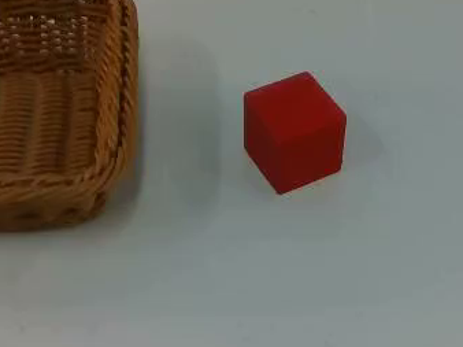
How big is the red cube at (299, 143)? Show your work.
True size ≈ 6.5 cm
Edge pixels: (278, 82), (312, 181)
Size in the image = √((312 - 278)² + (181 - 82)²) = 105 px
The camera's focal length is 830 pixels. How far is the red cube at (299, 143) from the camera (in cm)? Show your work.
Depth = focal length × true size / size in the image = 830 × 6.5 / 105 = 51.4 cm
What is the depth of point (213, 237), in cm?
50.0
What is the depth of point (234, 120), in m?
0.569
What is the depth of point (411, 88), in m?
0.596
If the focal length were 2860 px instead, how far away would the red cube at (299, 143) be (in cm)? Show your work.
Depth = focal length × true size / size in the image = 2860 × 6.5 / 105 = 177.0 cm
